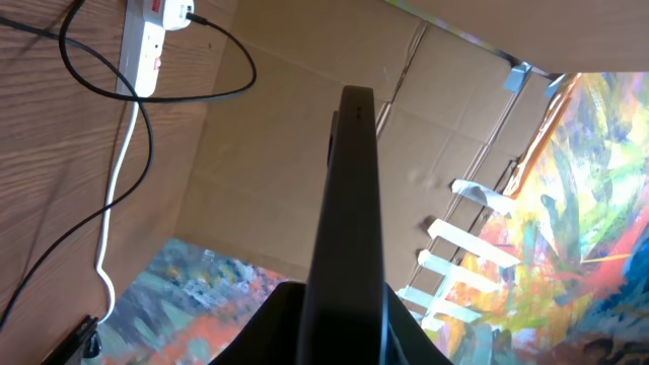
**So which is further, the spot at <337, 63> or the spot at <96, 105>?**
the spot at <337, 63>

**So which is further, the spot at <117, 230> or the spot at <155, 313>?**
the spot at <155, 313>

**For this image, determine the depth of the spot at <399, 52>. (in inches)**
32.6 in

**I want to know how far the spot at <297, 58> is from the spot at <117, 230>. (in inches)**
21.9 in

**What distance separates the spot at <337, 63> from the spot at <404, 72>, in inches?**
6.8 in

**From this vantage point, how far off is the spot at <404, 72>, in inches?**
33.2 in

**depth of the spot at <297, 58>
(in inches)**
32.6 in

